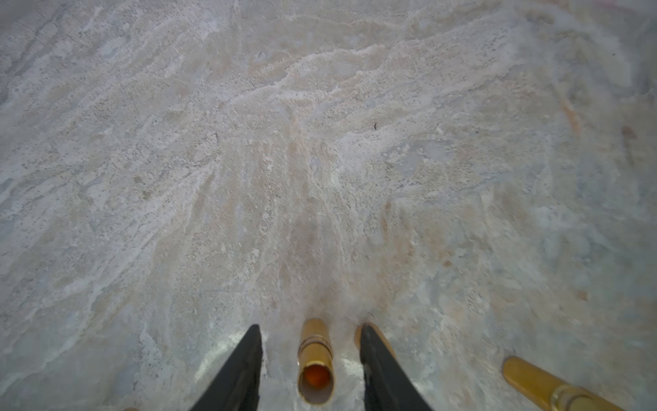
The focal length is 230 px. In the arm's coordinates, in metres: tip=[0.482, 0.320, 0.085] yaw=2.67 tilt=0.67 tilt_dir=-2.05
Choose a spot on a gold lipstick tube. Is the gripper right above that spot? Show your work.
Gold lipstick tube: pixel (316, 362)
Going straight down, the gripper lands at: (314, 305)
Error right in the image: about 0.001 m
Error up in the image: about -0.012 m
Image right, in the arm's axes = (cos(yaw), sin(yaw)) = (cos(2.67), sin(2.67)) = (-0.891, 0.454)
Image up, in the arm's axes = (-sin(yaw), cos(yaw)) = (-0.454, -0.891)
Move = error right * image right + error up * image up = 0.001 * (-0.891, 0.454) + (-0.012) * (-0.454, -0.891) = (0.005, 0.011) m
Target = tip + move = (0.482, 0.320) + (0.005, 0.011) = (0.487, 0.331) m
Distance to move = sqrt(0.005^2 + 0.011^2) = 0.012 m
Lined up (within 0.02 m)? 0.012 < 0.02, so yes
